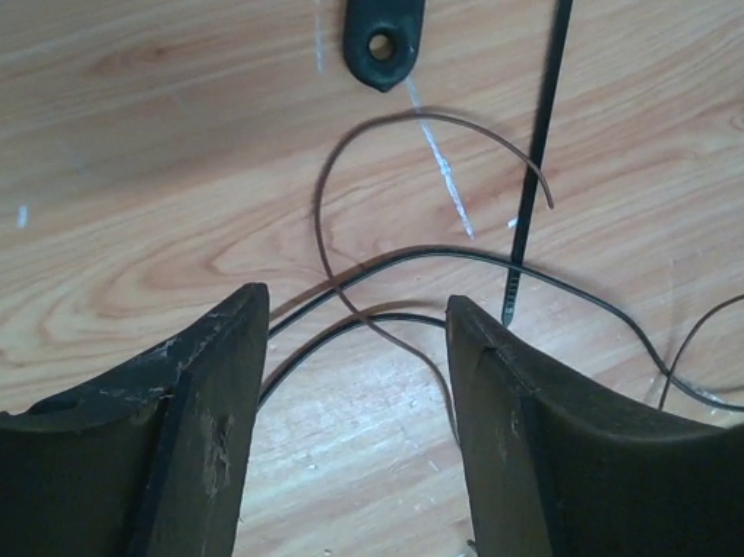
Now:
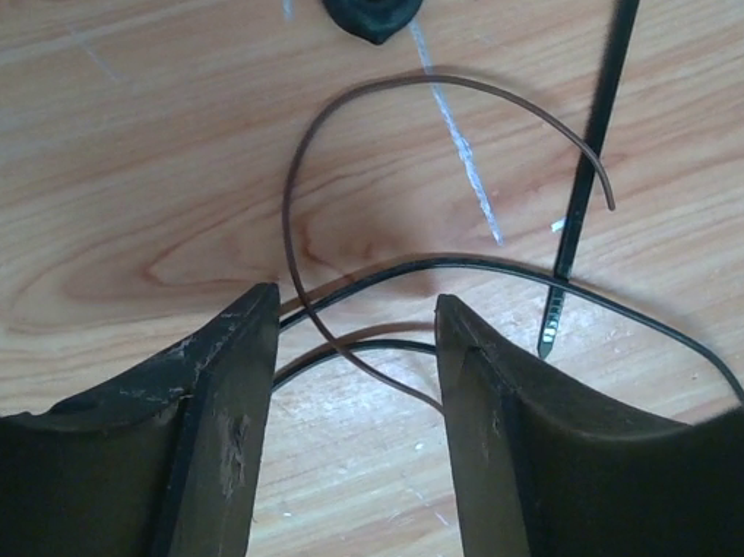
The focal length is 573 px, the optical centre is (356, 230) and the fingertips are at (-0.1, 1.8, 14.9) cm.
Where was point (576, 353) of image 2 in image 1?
[530, 321]
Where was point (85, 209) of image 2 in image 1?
[164, 217]
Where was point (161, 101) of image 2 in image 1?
[226, 134]
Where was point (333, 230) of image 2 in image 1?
[351, 229]
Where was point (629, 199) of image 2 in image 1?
[562, 202]
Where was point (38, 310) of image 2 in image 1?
[123, 297]
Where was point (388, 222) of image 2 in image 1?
[390, 222]
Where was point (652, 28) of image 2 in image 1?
[571, 80]
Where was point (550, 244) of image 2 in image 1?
[507, 237]
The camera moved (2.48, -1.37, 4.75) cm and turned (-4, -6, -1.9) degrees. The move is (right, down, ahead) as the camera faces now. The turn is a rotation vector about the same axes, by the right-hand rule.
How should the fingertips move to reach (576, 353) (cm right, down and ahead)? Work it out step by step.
In image 1: (530, 321)
Lens distortion: small
Corrected for the turn = (530, 321) rotated by (4, 6, 1.9) degrees = (593, 290)
Disparity in y = 290 - 353 = -63 px
Pixels from centre = 290 - 230 = 60 px
Depth = (focal length * move down - pixels from centre * move ahead) / disparity = (573 * (-1.37) - 60 * 4.75) / (-63) = (-785.01 - 285) / (-63) = -1070.01 / (-63) = 17.0 cm
Right of the camera = (x - centre x) * depth / focal length = (576 - 356) * 17.0 / 573 = 6.5 cm
Down from the camera = (y - centre y) * depth / focal length = (353 - 230) * 17.0 / 573 = 3.6 cm
Offset = (right, down, depth) - fingertips = (6.5, 3.6, 17.0) - (-0.1, 1.8, 14.9) = (6.6, 1.8, 2.1) cm
Between the fingers? no
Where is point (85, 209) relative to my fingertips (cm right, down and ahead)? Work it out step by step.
In image 1: (164, 217)
Lens distortion: small
Corrected for the turn = (164, 217) rotated by (4, 6, 1.9) degrees = (229, 173)
Disparity in x = 229 - 85 = 144 px
Pixels from centre = 229 - 356 = -127 px
Depth = (focal length * move right - pixels from centre * move ahead) / disparity = (573 * 2.48 - (-127) * 4.75) / 144 = (1421.04 - (-603.25)) / 144 = 2024.29 / 144 = 14.1 cm
Right of the camera = (x - centre x) * depth / focal length = (85 - 356) * 14.1 / 573 = -6.7 cm
Down from the camera = (y - centre y) * depth / focal length = (209 - 230) * 14.1 / 573 = -0.5 cm
Offset = (right, down, depth) - fingertips = (-6.7, -0.5, 14.1) - (-0.1, 1.8, 14.9) = (-6.6, -2.3, -0.8) cm
Between the fingers? no
